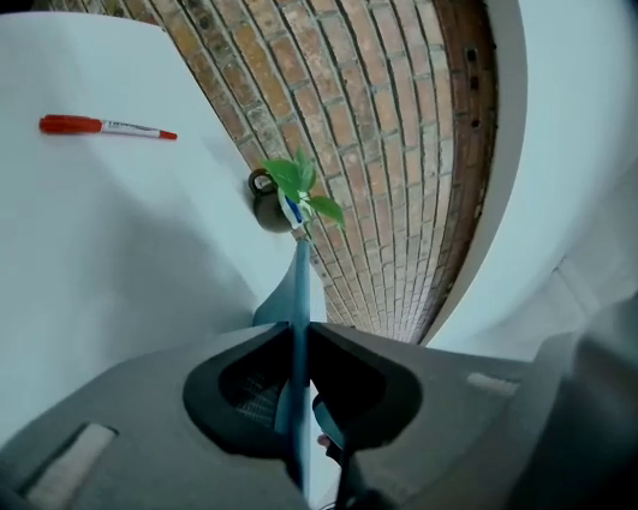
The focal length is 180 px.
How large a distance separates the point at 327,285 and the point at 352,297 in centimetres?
21.3

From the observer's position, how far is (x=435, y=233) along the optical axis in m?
0.702

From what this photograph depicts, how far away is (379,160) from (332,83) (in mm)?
234

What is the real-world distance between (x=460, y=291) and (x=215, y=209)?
1252mm

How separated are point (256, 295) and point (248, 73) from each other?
45.0 cm

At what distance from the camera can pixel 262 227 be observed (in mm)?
325

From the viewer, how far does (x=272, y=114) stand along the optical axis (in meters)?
0.337

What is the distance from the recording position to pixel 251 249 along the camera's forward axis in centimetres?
27.2

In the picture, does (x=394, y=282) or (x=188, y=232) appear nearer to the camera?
(x=188, y=232)

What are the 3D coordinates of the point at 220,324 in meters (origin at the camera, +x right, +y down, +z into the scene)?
(-0.101, 0.075, 0.170)

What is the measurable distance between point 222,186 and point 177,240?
0.126 meters

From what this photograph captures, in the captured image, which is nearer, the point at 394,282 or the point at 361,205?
the point at 361,205

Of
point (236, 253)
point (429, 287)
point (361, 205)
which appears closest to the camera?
point (236, 253)

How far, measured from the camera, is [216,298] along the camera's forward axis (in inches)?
6.92

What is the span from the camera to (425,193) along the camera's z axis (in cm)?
55.2

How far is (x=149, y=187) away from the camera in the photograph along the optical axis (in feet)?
0.380

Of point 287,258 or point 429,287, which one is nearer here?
point 287,258

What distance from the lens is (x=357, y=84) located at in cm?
30.5

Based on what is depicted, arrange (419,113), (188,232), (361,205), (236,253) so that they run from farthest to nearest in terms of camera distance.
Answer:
(361,205) → (419,113) → (236,253) → (188,232)

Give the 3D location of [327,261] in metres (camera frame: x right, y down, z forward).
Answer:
(0.035, 0.025, 0.757)

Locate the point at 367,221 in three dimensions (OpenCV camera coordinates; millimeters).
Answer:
(167, -114, 615)

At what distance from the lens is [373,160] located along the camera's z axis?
0.451 meters

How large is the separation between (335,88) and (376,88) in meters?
0.098
